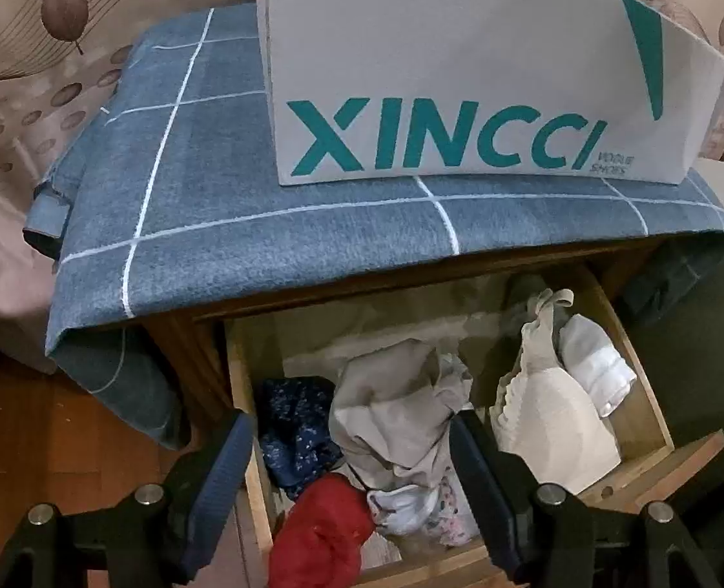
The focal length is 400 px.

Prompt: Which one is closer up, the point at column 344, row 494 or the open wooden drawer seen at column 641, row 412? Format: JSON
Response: {"result": "point at column 344, row 494"}

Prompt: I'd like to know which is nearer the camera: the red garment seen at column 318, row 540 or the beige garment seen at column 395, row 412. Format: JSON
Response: {"result": "red garment"}

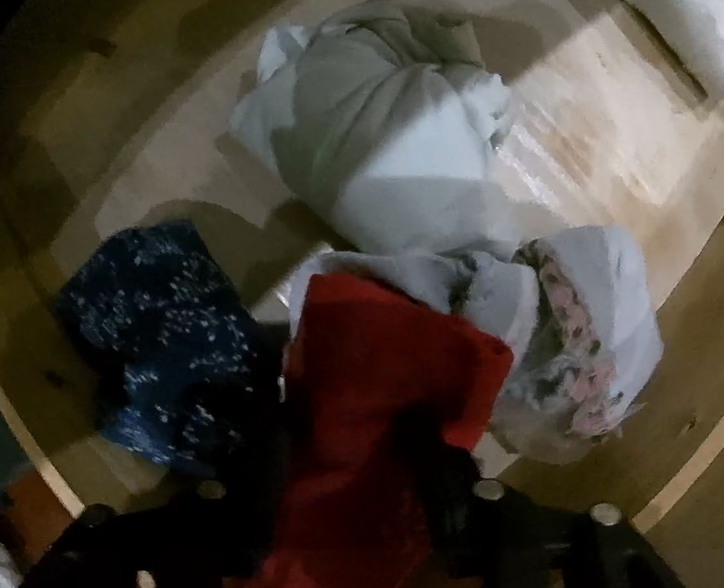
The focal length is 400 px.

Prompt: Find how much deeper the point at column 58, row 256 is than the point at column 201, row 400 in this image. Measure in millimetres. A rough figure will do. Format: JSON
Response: {"result_mm": 49}

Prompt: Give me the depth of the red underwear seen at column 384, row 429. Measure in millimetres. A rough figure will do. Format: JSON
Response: {"result_mm": 105}

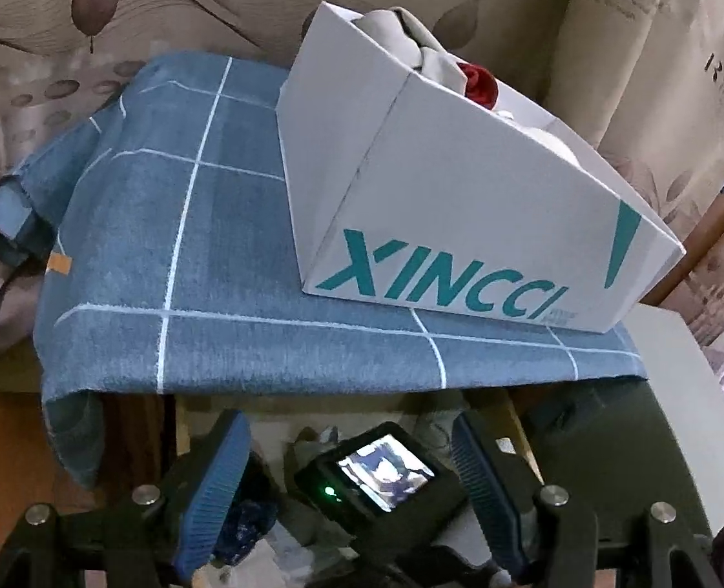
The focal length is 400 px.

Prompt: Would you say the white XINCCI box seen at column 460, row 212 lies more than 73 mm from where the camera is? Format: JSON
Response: {"result": true}

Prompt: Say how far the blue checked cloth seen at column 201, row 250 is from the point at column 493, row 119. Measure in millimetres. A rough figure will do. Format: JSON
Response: {"result_mm": 148}

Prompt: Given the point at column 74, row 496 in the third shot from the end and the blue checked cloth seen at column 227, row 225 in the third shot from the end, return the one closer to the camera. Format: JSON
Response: {"result": "blue checked cloth seen at column 227, row 225 in the third shot from the end"}

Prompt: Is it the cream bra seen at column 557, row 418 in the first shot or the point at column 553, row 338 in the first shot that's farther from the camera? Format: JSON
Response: {"result": "point at column 553, row 338 in the first shot"}

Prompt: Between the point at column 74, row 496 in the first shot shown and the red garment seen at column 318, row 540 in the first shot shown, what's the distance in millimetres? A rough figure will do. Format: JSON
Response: {"result_mm": 582}

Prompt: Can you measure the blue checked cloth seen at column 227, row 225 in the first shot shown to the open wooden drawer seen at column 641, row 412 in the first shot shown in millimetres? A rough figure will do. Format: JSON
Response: {"result_mm": 398}

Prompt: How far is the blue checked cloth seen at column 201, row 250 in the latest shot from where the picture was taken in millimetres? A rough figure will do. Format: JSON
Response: {"result_mm": 187}

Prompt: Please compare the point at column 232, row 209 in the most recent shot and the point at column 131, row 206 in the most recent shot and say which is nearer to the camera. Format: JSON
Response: {"result": "point at column 131, row 206 in the most recent shot"}

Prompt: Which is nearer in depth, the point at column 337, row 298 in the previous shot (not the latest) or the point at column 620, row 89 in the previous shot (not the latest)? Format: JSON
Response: {"result": "point at column 337, row 298 in the previous shot (not the latest)"}

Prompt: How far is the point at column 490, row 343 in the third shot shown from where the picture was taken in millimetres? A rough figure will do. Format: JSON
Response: {"result_mm": 230}

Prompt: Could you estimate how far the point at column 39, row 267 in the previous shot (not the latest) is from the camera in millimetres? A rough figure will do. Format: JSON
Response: {"result_mm": 138}

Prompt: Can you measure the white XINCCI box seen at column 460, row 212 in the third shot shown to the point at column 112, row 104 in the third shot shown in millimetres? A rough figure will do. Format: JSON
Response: {"result_mm": 449}

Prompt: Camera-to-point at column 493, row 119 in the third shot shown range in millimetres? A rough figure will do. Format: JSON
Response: {"result_mm": 140}

